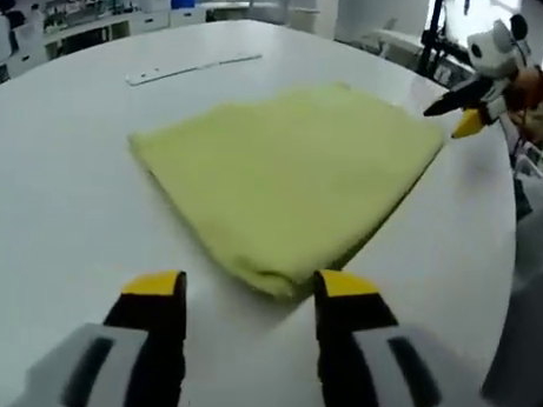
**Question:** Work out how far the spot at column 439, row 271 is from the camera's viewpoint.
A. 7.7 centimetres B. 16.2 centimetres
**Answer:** B

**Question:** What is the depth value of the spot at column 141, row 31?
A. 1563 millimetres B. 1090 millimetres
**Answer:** A

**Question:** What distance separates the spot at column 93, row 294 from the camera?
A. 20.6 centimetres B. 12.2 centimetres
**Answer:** B

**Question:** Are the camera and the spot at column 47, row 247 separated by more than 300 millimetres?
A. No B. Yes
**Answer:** A

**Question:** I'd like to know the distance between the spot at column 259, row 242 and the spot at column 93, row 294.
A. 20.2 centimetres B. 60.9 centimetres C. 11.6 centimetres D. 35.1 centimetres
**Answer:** C

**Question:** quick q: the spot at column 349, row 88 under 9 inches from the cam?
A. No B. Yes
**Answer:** A

